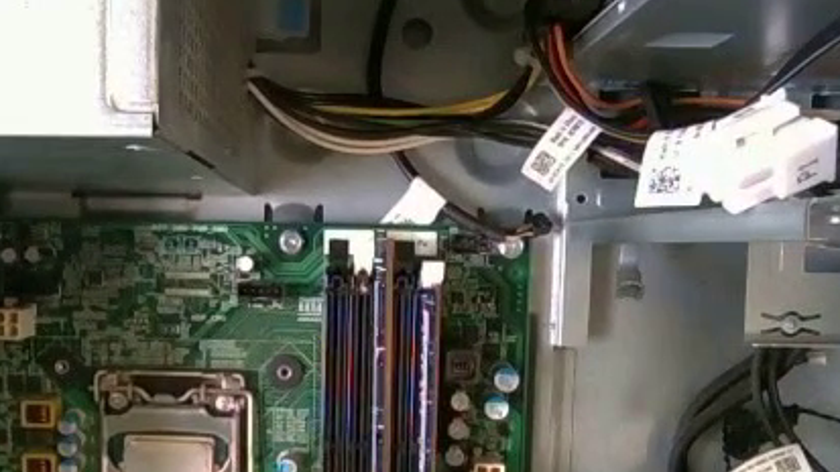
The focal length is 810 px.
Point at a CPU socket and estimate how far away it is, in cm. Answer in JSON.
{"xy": [180, 426], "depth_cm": 26.7}
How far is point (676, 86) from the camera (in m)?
0.255
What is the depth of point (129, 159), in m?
0.159
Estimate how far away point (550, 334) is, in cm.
27.7
